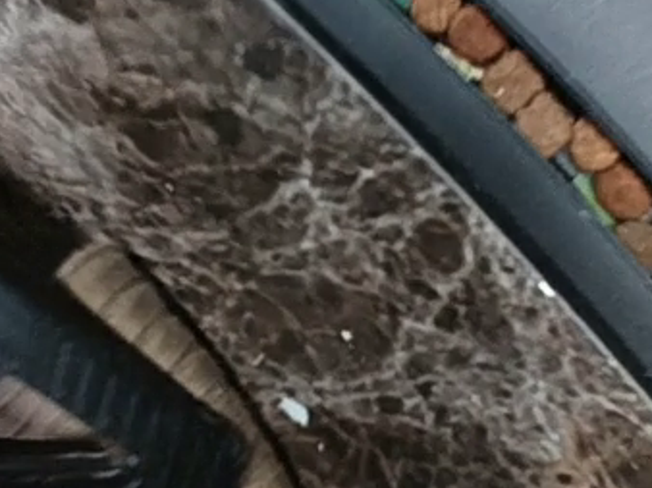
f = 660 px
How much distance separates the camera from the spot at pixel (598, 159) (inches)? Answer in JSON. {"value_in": 3.3}
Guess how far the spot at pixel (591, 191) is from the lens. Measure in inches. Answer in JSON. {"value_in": 3.3}
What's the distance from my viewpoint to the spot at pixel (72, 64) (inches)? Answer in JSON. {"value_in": 4.0}
